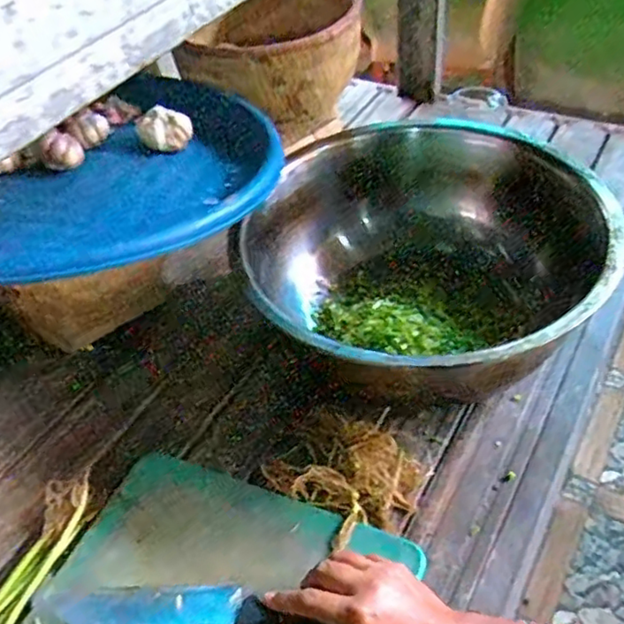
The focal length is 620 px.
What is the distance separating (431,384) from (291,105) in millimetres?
404

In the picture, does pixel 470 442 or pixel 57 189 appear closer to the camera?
pixel 470 442

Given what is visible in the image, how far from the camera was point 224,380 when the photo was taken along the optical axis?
2.154 ft

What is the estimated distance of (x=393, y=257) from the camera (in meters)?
0.766

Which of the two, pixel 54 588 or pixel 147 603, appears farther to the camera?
pixel 54 588

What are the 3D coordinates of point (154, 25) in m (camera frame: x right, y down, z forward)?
(-0.078, -0.142, 0.325)

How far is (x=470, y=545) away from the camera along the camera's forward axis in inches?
21.23

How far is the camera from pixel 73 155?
2.161 ft

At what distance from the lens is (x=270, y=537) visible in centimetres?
54.5

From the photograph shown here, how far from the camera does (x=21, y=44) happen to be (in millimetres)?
270

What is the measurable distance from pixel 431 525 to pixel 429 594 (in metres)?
0.089

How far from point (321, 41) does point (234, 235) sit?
27.7 cm

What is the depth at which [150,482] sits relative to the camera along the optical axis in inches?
23.81

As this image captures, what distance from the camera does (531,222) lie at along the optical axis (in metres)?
0.682

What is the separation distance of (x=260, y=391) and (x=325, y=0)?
52.3 centimetres

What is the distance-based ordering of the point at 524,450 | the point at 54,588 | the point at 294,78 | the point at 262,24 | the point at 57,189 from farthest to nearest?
the point at 262,24 → the point at 294,78 → the point at 57,189 → the point at 524,450 → the point at 54,588

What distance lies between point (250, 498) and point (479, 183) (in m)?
0.436

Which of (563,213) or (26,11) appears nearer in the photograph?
(26,11)

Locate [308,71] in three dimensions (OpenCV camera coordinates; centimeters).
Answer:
(-0.3, -28.9, 77.9)

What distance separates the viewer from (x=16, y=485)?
640 millimetres

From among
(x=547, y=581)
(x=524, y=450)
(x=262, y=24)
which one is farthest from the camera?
(x=547, y=581)

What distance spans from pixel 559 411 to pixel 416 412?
151 millimetres

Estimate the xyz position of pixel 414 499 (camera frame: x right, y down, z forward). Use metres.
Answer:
(0.098, 0.178, 0.573)
